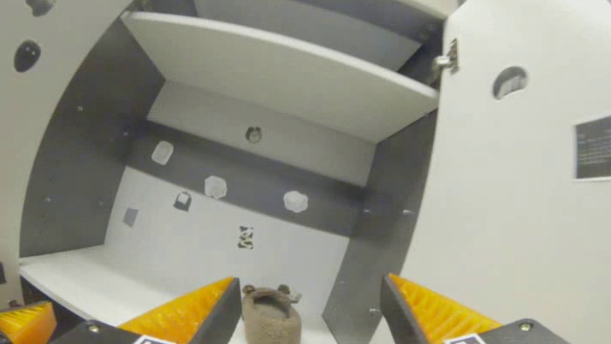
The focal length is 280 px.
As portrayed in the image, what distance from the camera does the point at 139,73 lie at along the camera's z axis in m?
0.409

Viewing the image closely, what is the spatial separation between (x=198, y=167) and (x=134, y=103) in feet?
0.649

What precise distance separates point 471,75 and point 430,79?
0.120 metres

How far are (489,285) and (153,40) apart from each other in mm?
544

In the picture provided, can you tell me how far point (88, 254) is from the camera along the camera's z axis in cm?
38.9

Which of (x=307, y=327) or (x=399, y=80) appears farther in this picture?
(x=307, y=327)

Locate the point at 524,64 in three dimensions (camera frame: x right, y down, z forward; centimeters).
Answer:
(18.3, -10.1, 15.7)

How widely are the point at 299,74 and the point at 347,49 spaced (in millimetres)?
226

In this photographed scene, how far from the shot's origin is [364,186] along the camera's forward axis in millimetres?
547

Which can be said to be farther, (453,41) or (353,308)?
(353,308)

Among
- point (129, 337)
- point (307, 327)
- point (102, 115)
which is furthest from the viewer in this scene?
point (307, 327)

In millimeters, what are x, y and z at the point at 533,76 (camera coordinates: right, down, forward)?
(179, -84, 147)

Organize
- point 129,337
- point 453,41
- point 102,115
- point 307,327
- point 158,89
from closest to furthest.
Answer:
point 129,337 < point 453,41 < point 102,115 < point 307,327 < point 158,89

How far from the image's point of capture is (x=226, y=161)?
52.5 centimetres

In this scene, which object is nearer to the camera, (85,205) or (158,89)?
(85,205)

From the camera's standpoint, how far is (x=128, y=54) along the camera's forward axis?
35.2 cm

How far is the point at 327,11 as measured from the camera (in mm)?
418

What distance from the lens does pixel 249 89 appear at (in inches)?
18.87

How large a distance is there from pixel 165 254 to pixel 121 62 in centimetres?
41.8

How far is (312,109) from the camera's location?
49.7 cm

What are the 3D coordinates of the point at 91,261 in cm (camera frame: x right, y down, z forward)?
(-40.0, 19.0, 36.9)

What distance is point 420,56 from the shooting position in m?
0.424

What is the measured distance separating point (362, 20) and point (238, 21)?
0.271m
